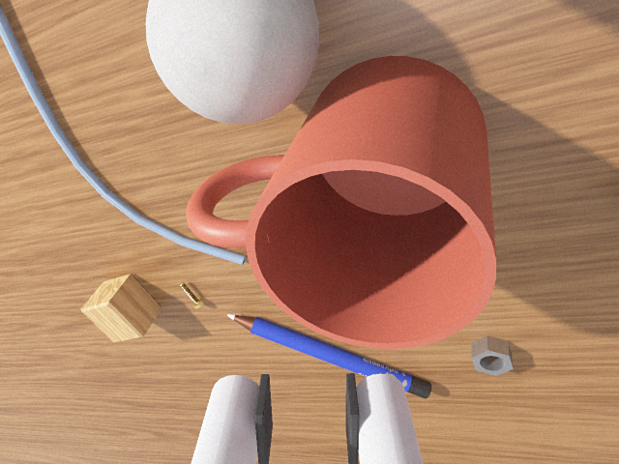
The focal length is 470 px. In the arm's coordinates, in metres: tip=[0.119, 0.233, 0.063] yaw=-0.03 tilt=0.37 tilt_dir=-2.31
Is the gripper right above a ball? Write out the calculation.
Ball: pixel (233, 54)
Spot straight below the gripper: (372, 174)
Offset right in the image ≈ -0.036 m
Offset up in the image ≈ 0.066 m
Image right, in the arm's axes = (cos(yaw), sin(yaw)) = (cos(-0.03), sin(-0.03)) = (1.000, -0.030)
Image up, in the arm's axes = (-sin(yaw), cos(yaw)) = (0.030, 1.000)
Move = offset right × image right + offset up × image up = -0.036 × (1.000, -0.030) + 0.066 × (0.030, 1.000) = (-0.034, 0.067) m
New position = tip + move = (0.119, 0.233) + (-0.034, 0.067) = (0.085, 0.300) m
Length of the move = √((-0.034)² + 0.067²) = 0.075 m
Lined up (within 0.02 m)? 0.075 ≥ 0.02, so no
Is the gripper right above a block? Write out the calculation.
Block: pixel (122, 308)
Spot straight below the gripper: (372, 174)
Offset right in the image ≈ -0.145 m
Offset up in the image ≈ -0.105 m
Image right, in the arm's axes = (cos(yaw), sin(yaw)) = (cos(-0.03), sin(-0.03)) = (1.000, -0.030)
Image up, in the arm's axes = (-sin(yaw), cos(yaw)) = (0.030, 1.000)
Move = offset right × image right + offset up × image up = -0.145 × (1.000, -0.030) + (-0.105) × (0.030, 1.000) = (-0.148, -0.101) m
New position = tip + move = (0.119, 0.233) + (-0.148, -0.101) = (-0.029, 0.132) m
Length of the move = √((-0.148)² + (-0.101)²) = 0.179 m
Lined up (within 0.02 m)? 0.179 ≥ 0.02, so no
